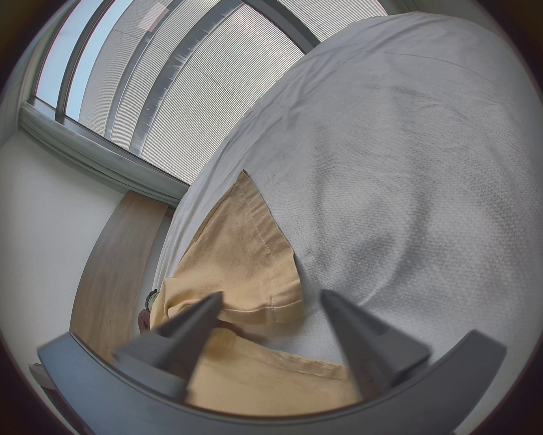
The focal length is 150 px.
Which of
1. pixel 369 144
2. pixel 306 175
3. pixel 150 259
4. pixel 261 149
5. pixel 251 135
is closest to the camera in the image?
pixel 369 144

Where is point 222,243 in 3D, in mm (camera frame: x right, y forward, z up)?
(-64, 190, -35)

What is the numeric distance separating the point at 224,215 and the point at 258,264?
0.425 ft

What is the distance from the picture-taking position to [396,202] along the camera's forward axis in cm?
6.8

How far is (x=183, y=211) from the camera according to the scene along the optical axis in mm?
698

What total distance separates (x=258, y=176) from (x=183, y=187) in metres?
1.121

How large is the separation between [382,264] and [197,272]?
196mm

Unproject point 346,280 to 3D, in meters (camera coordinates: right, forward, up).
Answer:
(0.043, 0.074, -0.036)

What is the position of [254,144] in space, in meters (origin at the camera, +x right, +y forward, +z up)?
(-0.034, 0.287, 0.152)

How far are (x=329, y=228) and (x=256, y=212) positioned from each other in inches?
3.61

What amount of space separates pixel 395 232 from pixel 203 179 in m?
0.750

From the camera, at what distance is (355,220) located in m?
0.085

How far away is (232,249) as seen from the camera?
0.548 feet

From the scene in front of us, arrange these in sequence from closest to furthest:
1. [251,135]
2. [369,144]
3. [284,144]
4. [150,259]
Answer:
[369,144] < [284,144] < [251,135] < [150,259]

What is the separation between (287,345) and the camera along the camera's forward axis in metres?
0.079

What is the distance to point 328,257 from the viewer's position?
0.089 m

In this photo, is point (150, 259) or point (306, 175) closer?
point (306, 175)

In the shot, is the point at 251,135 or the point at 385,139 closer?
the point at 385,139

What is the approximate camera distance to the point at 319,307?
0.078 m

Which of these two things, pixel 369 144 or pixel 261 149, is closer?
pixel 369 144

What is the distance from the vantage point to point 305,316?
81mm

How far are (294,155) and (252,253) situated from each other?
4.73 inches

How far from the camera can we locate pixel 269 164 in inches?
8.00
